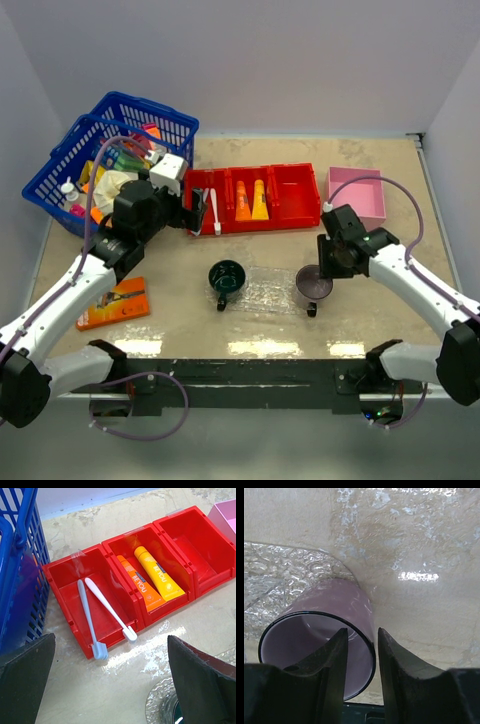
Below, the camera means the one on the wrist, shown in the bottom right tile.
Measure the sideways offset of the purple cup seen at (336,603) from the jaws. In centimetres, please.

left by 2.0 cm

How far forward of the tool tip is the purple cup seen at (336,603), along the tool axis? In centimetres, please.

1.4 cm

